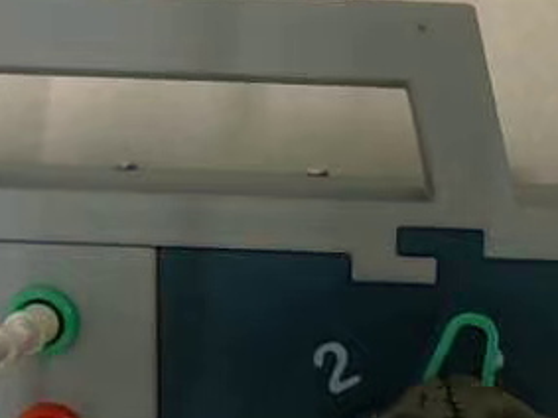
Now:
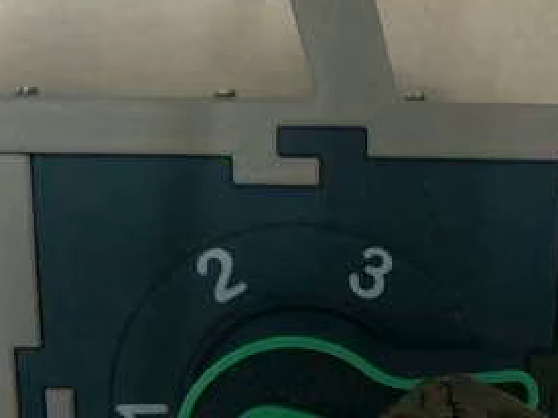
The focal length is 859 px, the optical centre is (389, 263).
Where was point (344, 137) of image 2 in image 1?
[461, 238]
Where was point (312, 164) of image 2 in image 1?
[429, 263]
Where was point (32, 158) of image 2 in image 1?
[159, 252]
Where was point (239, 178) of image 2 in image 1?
[358, 275]
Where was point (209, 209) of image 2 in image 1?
[327, 304]
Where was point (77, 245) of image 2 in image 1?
[199, 335]
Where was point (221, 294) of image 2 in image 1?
[335, 386]
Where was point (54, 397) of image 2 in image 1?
out of view
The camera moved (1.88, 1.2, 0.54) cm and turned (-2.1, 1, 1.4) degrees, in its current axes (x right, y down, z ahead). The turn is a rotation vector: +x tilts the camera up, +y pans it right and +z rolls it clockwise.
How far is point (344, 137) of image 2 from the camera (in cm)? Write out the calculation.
In image 1: (461, 238)
Lens distortion: small
Without the rotation = (461, 238) rotated by (2.1, -1, -1.4) degrees = (445, 205)
Parallax in x = 445 − 344 = 101 px
Pixels from centre = 445 − 389 = 56 px
Depth = (focal length × move right − pixels from centre × move ahead) / parallax = (859 × 1.88 − 56 × 0.54) / 101 = (1614.92 − 30.24) / 101 = 1584.68 / 101 = 15.7 cm
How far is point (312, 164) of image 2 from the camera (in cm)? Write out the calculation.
In image 1: (429, 263)
Lens distortion: small
Without the rotation = (429, 263) rotated by (2.1, -1, -1.4) degrees = (414, 231)
Parallax in x = 414 − 312 = 102 px
Pixels from centre = 414 − 389 = 25 px
Depth = (focal length × move right − pixels from centre × move ahead) / parallax = (859 × 1.88 − 25 × 0.54) / 102 = (1614.92 − 13.5) / 102 = 1601.42 / 102 = 15.7 cm
